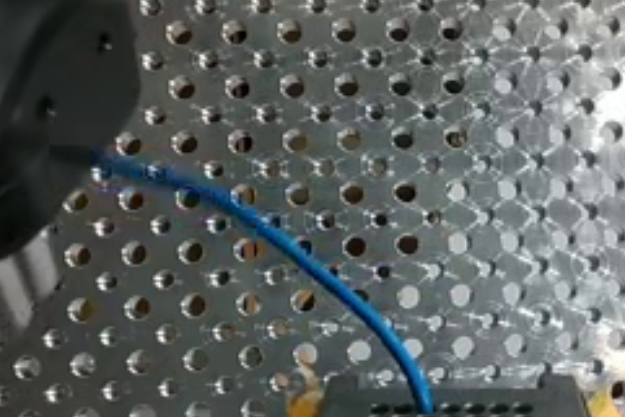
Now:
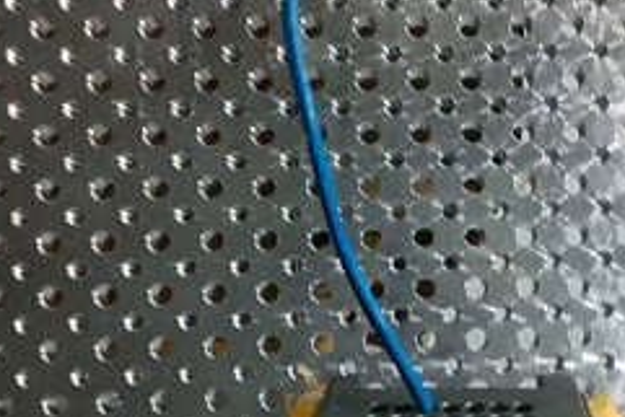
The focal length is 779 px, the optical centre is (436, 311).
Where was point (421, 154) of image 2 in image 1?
[348, 106]
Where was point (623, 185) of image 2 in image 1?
[557, 137]
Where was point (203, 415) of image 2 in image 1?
[127, 379]
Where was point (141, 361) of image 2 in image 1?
[61, 323]
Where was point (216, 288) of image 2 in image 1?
[138, 248]
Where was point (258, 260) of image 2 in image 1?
[180, 217]
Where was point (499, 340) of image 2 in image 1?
[432, 297]
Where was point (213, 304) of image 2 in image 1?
[135, 264]
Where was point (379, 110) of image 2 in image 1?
[304, 61]
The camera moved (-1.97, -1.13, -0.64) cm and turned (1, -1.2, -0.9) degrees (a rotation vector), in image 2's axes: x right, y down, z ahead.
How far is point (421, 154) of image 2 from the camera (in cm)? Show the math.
Same point in image 1: (348, 106)
Lens distortion: small
Without the rotation = (348, 106) rotated by (-1, 1.2, 0.9) degrees = (368, 120)
Disparity in x = 368 - 421 = -53 px
Pixels from centre = 368 - 436 = -68 px
Depth = (focal length · move right - pixels from centre · move ahead) / disparity = (779 · (-1.97) - (-68) · (-0.64)) / (-53) = (-1534.63 - 43.52) / (-53) = -1578.15 / (-53) = 29.8 cm
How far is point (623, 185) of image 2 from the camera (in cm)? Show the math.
Same point in image 1: (557, 137)
Lens distortion: small
Without the rotation = (557, 137) rotated by (-1, 1.2, 0.9) degrees = (576, 153)
Disparity in x = 576 - 623 = -47 px
Pixels from centre = 576 - 436 = 140 px
Depth = (focal length · move right - pixels from centre · move ahead) / disparity = (779 · (-1.97) - 140 · (-0.64)) / (-47) = (-1534.63 - (-89.6)) / (-47) = -1445.03 / (-47) = 30.7 cm
